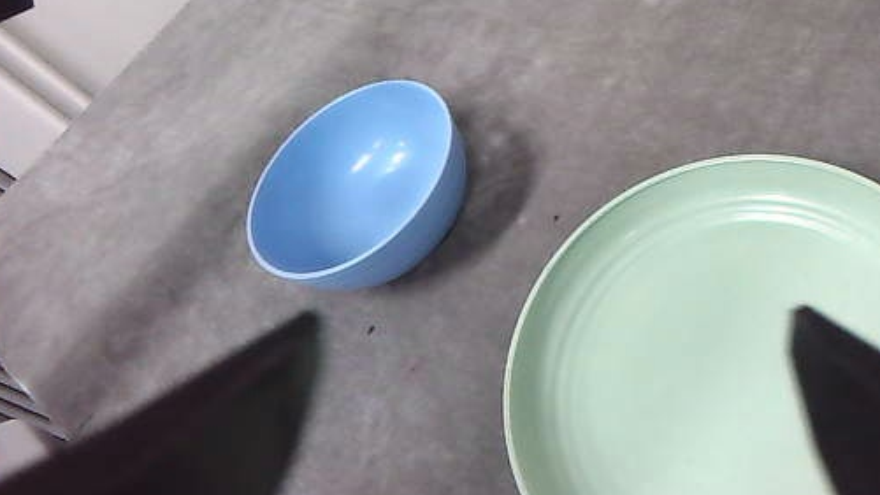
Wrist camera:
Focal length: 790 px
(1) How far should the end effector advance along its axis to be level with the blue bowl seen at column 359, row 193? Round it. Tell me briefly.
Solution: Approx. 35 cm.
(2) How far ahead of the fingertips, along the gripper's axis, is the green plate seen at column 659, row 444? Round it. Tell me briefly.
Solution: 16 cm ahead.
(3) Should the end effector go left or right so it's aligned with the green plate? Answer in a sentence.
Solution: I'd say right.
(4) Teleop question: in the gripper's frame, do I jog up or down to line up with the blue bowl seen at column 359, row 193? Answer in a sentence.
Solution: It's down.
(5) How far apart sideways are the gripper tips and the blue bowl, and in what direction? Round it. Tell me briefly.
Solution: Close to 12 cm left.
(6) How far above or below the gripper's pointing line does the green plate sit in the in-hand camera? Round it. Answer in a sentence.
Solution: That's 17 cm down, gripper frame.
